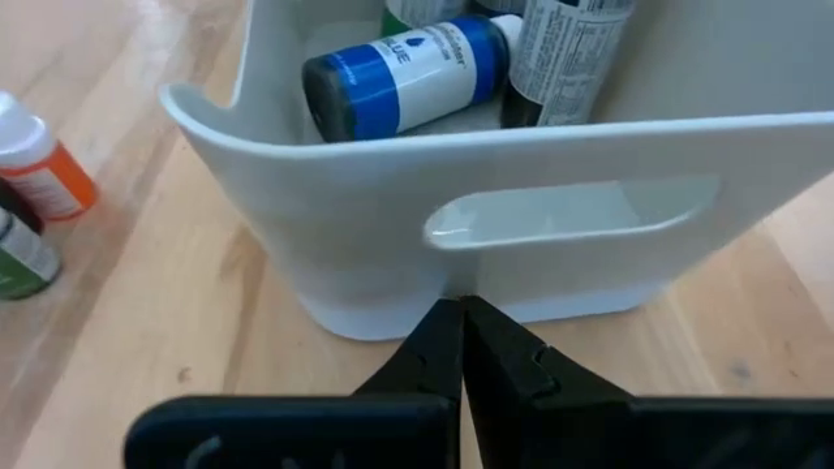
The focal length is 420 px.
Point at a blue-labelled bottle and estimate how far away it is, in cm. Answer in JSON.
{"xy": [388, 84], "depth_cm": 15.4}
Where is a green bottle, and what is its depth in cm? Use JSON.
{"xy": [30, 262], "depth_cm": 11.9}
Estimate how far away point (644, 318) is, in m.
0.14
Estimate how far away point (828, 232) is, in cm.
17.0
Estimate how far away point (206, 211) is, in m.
0.16
